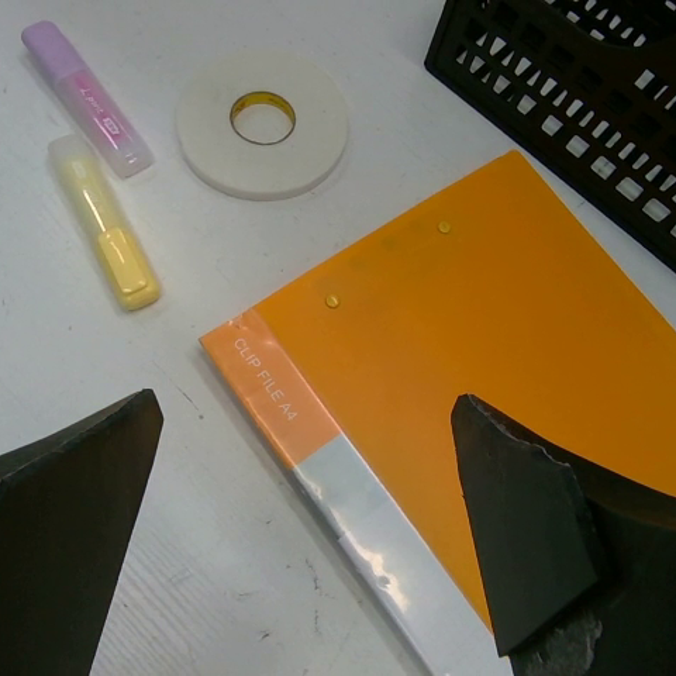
1. A tight bounding box around the purple highlighter at [61, 64] must grow to also include the tape roll. Which side edge has to be pushed outward, the right or left one?
right
2. As the wrist camera sees it, which direction, right or left, takes the gripper away from contact with the purple highlighter at [61, 64]?
right
3. A curtain drawn across the picture starting from the left side would cover which first, the yellow highlighter at [133, 280] or the tape roll?
the yellow highlighter
4. To push the yellow highlighter at [133, 280] away from the gripper, which side of it should your hand go on, left or right, as seen from the camera?
right
